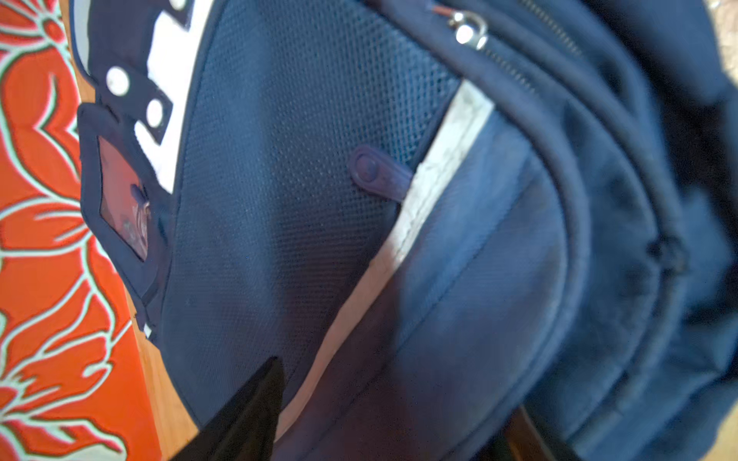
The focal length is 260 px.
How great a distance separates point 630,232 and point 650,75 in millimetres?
36

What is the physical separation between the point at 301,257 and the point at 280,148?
0.038 meters

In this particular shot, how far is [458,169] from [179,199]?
0.142 meters

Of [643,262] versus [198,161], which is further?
[198,161]

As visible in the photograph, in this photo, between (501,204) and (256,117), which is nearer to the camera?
(501,204)

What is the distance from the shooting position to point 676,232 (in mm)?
63

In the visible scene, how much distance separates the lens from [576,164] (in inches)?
2.48

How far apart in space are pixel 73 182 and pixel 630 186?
0.539 meters

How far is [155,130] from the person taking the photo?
0.135 metres

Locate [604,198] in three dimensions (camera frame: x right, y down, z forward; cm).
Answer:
(6.0, -0.6, 6.7)

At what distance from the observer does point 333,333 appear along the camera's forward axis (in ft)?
0.330

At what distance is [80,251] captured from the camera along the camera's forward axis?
352 mm

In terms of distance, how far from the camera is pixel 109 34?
0.424 feet

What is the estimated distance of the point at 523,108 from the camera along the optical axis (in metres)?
0.062

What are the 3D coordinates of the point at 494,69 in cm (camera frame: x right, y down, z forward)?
(3.0, -3.5, 6.3)

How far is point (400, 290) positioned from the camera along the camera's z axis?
8.3 cm

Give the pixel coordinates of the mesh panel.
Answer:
[280,179]

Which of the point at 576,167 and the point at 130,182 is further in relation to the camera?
the point at 130,182
